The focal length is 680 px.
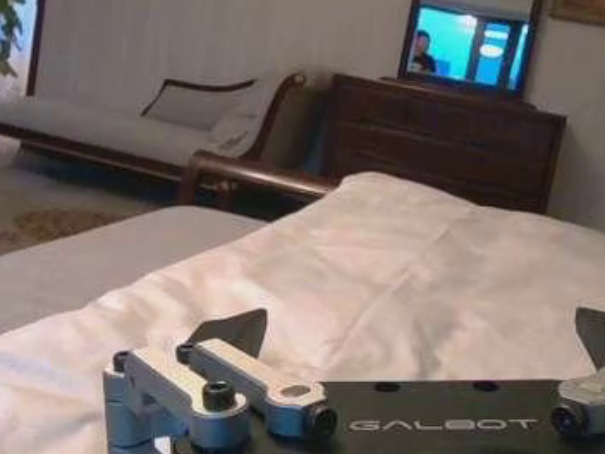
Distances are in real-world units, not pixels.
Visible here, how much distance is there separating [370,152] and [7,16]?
3.368 m

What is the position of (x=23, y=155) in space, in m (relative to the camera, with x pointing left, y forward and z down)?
(1.606, 4.120, -0.425)

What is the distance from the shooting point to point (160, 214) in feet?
5.906

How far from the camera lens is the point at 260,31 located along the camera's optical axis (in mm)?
3805

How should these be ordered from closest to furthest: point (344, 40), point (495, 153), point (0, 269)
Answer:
point (0, 269) < point (495, 153) < point (344, 40)

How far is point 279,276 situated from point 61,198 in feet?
9.121

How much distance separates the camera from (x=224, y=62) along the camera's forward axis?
390.5 cm

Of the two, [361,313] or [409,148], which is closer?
[361,313]

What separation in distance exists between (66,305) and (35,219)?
2.042 m

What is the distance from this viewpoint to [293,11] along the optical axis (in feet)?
12.221

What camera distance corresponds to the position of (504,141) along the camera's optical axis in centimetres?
303.7

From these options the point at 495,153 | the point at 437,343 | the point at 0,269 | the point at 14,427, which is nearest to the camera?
the point at 14,427

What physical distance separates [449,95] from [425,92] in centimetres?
11.4

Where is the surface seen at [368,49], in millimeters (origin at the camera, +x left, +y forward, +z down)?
(-360, 3626, -974)

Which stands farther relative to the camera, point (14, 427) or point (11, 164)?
point (11, 164)

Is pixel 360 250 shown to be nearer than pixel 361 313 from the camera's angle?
No

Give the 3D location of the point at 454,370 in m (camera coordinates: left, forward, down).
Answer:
(-0.158, 0.702, 0.148)

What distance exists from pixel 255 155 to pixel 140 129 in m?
0.652

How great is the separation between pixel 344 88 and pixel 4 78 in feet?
10.658

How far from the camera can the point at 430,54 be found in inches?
137.76

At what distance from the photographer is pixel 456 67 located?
3.475m

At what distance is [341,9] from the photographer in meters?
3.634

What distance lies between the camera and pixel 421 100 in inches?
123.17
